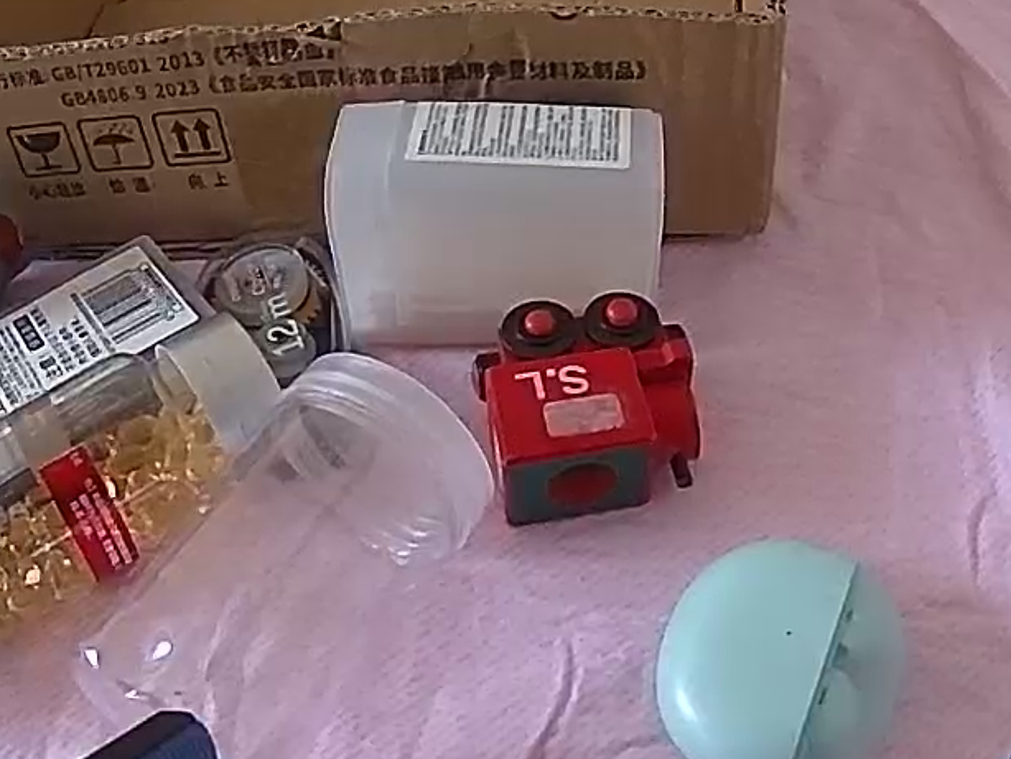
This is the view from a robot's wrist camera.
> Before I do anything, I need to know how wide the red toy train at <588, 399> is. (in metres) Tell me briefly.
Somewhere near 0.050 metres.
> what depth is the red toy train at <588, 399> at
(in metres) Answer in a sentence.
It's about 0.288 metres away.
